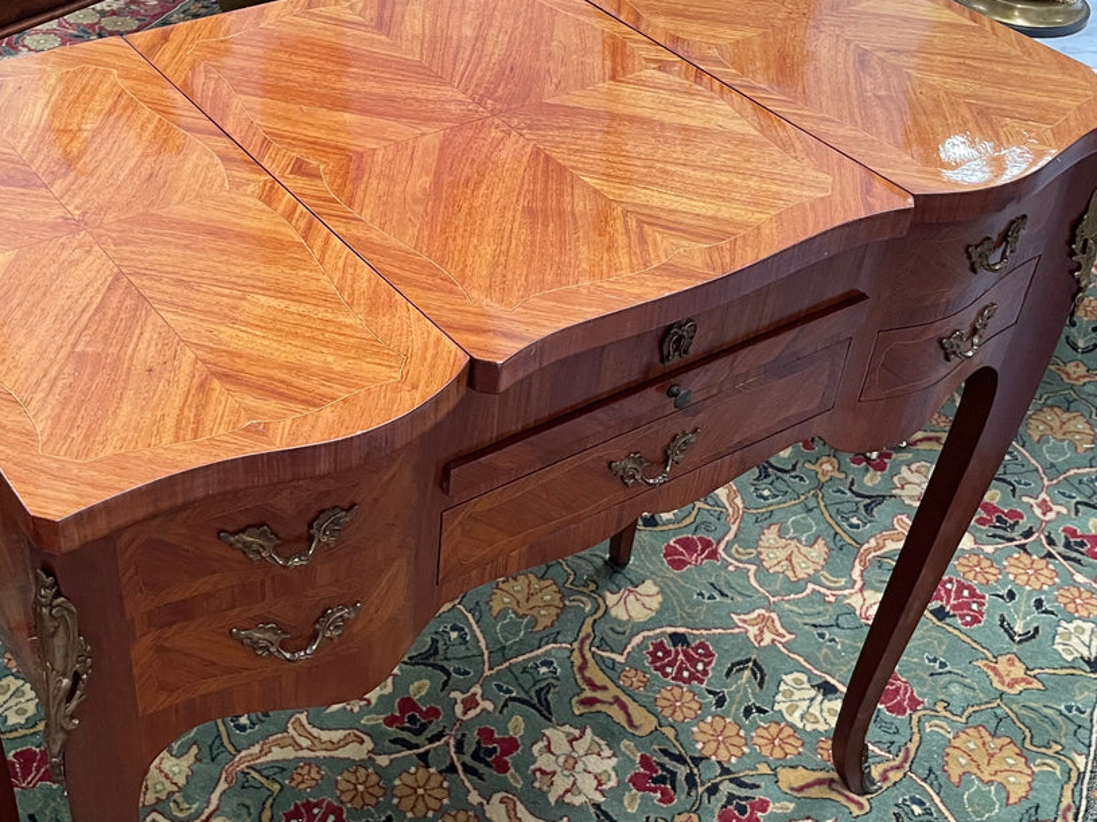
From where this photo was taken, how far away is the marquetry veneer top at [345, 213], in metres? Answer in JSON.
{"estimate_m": 1.23}
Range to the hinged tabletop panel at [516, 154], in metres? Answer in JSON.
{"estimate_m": 1.28}
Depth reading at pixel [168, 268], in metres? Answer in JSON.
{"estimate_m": 1.18}
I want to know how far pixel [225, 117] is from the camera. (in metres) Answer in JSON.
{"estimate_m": 1.31}
